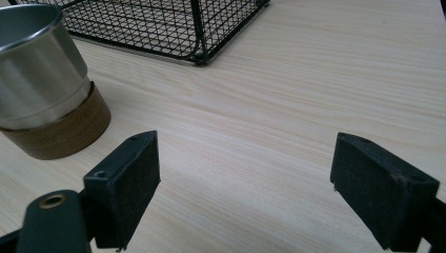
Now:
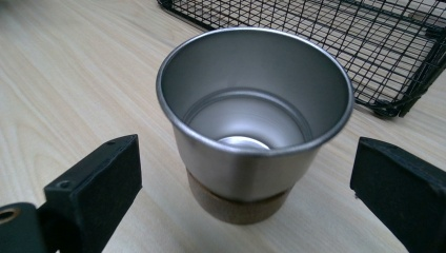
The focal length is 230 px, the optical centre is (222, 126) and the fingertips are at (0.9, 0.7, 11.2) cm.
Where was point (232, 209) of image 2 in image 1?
[29, 138]
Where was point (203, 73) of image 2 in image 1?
out of view
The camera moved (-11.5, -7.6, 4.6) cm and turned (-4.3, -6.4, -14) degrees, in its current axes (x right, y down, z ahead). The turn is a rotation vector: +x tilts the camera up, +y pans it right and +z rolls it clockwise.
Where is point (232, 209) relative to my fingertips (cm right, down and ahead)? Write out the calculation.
Match in image 1: (29, 138)
Lens distortion: small
Without the rotation = (29, 138) rotated by (4.3, 6.4, 14) degrees = (73, 80)
Parallax in x = 73 - 232 = -159 px
Pixels from centre = 73 - 222 = -149 px
Depth = (focal length * move right - pixels from centre * move ahead) / parallax = (230 * (-11.5) - (-149) * 4.6) / (-159) = (-2645 - (-685.4)) / (-159) = -1959.6 / (-159) = 12.3 cm
Right of the camera = (x - centre x) * depth / focal length = (232 - 222) * 12.3 / 230 = 0.5 cm
Down from the camera = (y - centre y) * depth / focal length = (209 - 126) * 12.3 / 230 = 4.4 cm
From the fingertips = (right, down, depth) - fingertips = (0.5, 4.4, 12.3) - (0.9, 0.7, 11.2) = (-0.4, 3.7, 1.1) cm
If I closed now, would that point be between the fingertips? no
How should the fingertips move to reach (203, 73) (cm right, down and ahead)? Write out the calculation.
Match in image 1: out of view, so can't triangulate
Depth: about 12.7 cm
Right of the camera = (x - centre x) * depth / focal length = (203 - 222) * 12.7 / 230 = -1.0 cm
Down from the camera = (y - centre y) * depth / focal length = (73 - 126) * 12.7 / 230 = -2.9 cm
From the fingertips = (right, down, depth) - fingertips = (-1.0, -2.9, 12.7) - (0.9, 0.7, 11.2) = (-1.9, -3.6, 1.5) cm
If I closed now, would that point be between the fingertips? no
